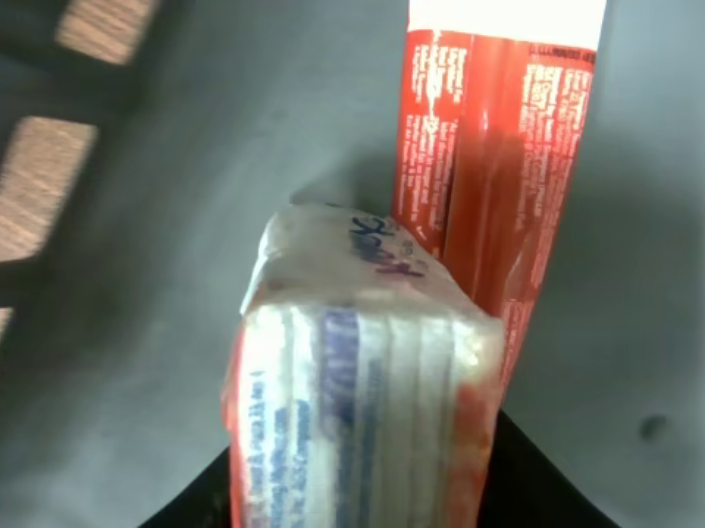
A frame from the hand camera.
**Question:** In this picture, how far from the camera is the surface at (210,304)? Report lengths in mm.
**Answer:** 114 millimeters

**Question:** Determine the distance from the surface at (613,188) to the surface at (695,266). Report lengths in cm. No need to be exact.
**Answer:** 3 centimeters

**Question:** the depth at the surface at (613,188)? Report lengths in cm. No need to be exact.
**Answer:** 10 centimeters

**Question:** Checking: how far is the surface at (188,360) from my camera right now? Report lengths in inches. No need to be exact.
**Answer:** 5 inches

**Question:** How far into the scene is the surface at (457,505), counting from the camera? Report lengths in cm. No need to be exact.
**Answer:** 6 centimeters

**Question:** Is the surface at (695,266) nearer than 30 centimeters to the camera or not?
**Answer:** yes

